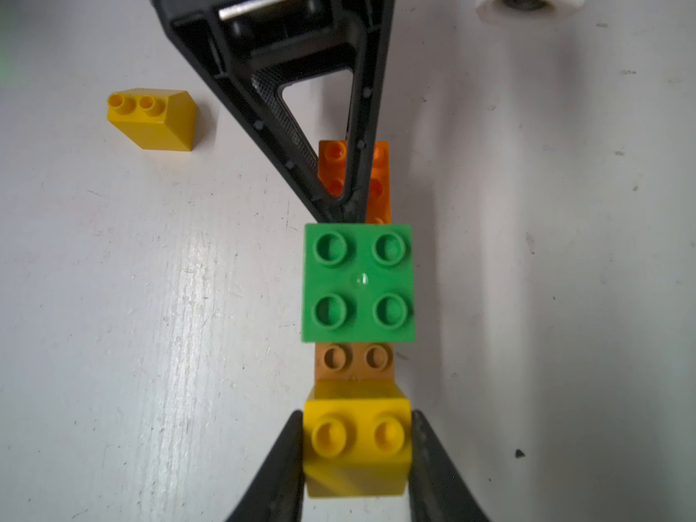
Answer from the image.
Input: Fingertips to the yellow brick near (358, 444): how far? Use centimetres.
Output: roughly 1.4 cm
